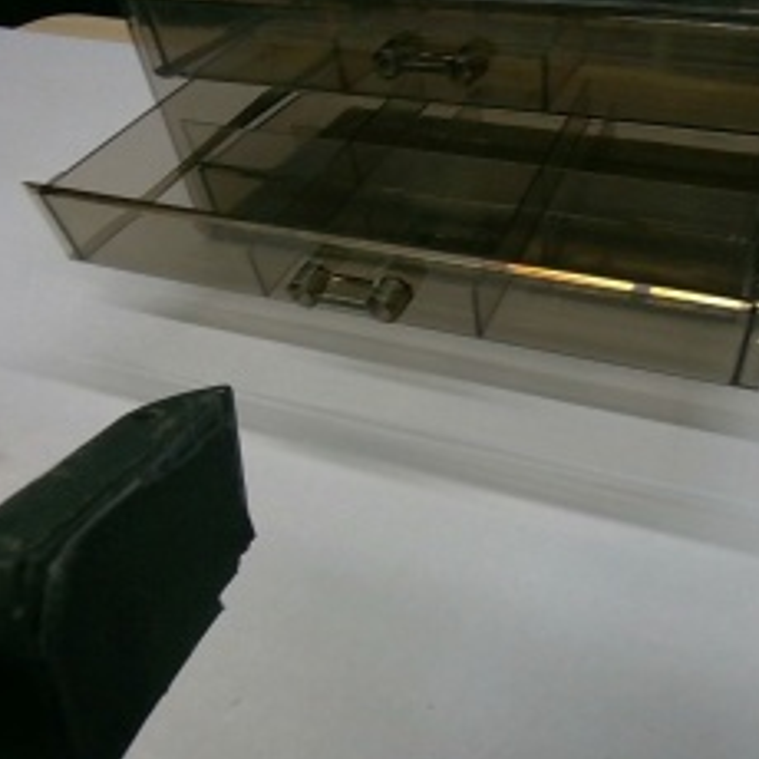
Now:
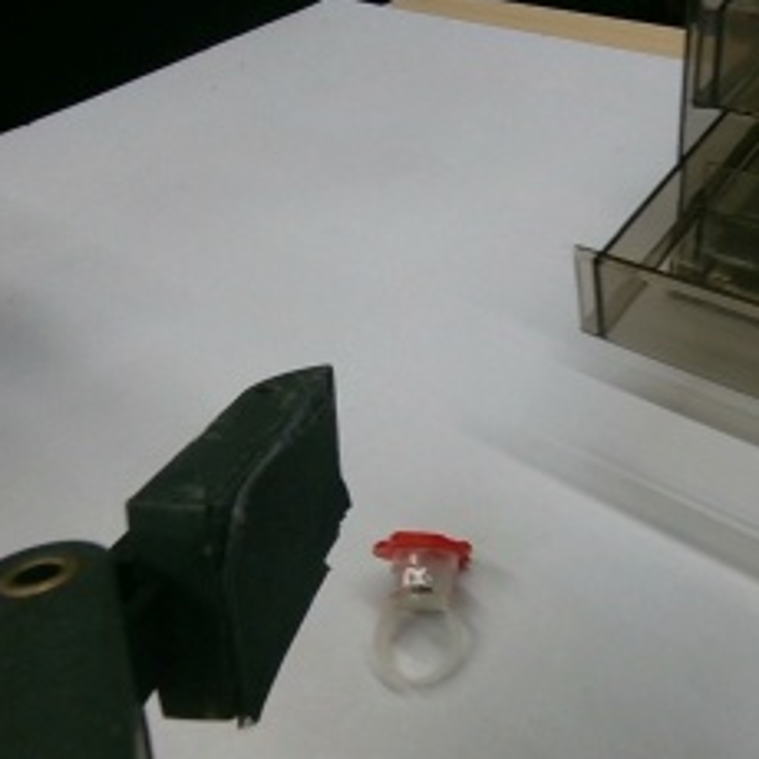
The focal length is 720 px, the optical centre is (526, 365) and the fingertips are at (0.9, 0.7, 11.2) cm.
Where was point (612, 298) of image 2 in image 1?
[80, 225]
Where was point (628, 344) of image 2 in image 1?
[120, 265]
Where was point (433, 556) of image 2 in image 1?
out of view
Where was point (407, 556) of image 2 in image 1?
out of view
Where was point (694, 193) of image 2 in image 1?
[195, 148]
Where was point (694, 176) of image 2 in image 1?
[174, 130]
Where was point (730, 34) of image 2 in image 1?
[160, 15]
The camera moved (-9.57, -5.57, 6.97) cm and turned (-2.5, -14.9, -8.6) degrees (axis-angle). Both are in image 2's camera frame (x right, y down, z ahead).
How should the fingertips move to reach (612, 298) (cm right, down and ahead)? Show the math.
In image 1: (80, 225)
Lens distortion: small
Corrected for the turn = (80, 225) rotated by (2.5, 14.9, 8.6) degrees = (328, 163)
Parallax in x = 328 - 612 = -284 px
Pixels from centre = 328 - 526 = -198 px
Depth = (focal length · move right - pixels from centre · move ahead) / parallax = (720 · (-9.57) - (-198) · 6.97) / (-284) = (-6890.4 - (-1380.06)) / (-284) = -5510.34 / (-284) = 19.4 cm
Right of the camera = (x - centre x) · depth / focal length = (612 - 526) · 19.4 / 720 = 2.3 cm
Down from the camera = (y - centre y) · depth / focal length = (298 - 365) · 19.4 / 720 = -1.8 cm
Offset = (right, down, depth) - fingertips = (2.3, -1.8, 19.4) - (0.9, 0.7, 11.2) = (1.4, -2.5, 8.2) cm
Between the fingers? no
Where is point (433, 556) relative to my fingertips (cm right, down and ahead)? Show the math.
In image 1: out of view, so can't triangulate
Depth by eye ≈ 17.4 cm
Right of the camera = (x - centre x) · depth / focal length = (433 - 526) · 17.4 / 720 = -2.2 cm
Down from the camera = (y - centre y) · depth / focal length = (556 - 365) · 17.4 / 720 = 4.6 cm
Offset = (right, down, depth) - fingertips = (-2.2, 4.6, 17.4) - (0.9, 0.7, 11.2) = (-3.1, 3.9, 6.2) cm
Between the fingers? no
